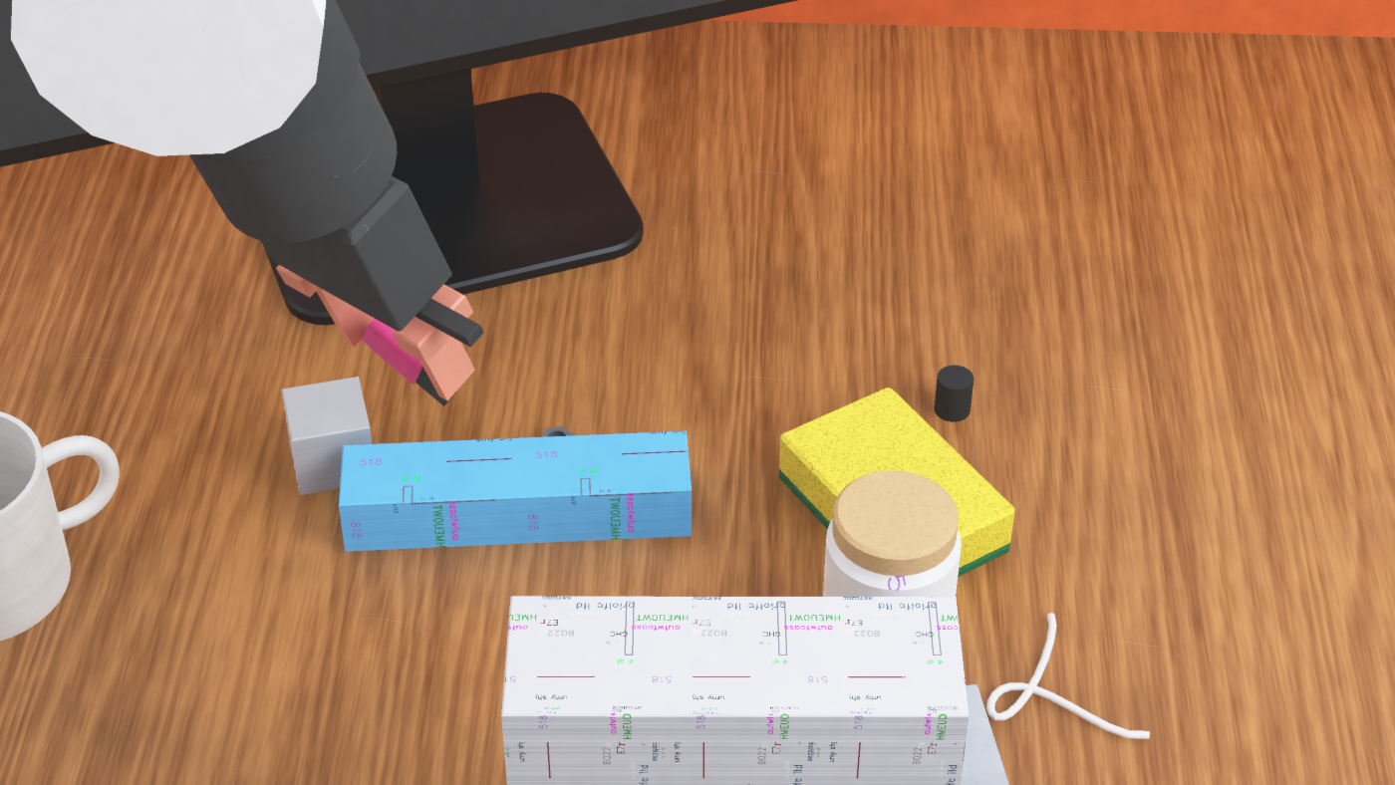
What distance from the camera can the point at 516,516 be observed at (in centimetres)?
124.2

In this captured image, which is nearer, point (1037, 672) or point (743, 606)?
point (743, 606)

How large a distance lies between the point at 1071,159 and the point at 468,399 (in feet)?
1.402

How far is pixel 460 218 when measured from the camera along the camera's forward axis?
144.3 centimetres

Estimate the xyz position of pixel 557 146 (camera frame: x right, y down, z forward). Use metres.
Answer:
(-0.088, -0.154, 1.496)

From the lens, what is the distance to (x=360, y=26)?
1354 millimetres

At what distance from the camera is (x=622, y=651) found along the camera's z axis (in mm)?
924

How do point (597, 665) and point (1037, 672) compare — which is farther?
point (1037, 672)

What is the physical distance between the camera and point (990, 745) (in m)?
1.124

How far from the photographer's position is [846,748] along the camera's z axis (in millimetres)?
914

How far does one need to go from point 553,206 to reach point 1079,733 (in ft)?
1.593

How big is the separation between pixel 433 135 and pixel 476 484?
28.5 cm

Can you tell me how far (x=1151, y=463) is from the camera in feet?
4.275

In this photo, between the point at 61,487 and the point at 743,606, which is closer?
the point at 743,606

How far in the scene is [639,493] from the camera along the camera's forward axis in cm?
123.7

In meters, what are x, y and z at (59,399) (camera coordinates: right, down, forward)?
(-0.358, 0.004, 1.338)

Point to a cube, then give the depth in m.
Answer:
(324,429), 1.260 m

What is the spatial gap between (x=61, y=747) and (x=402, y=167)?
0.440m
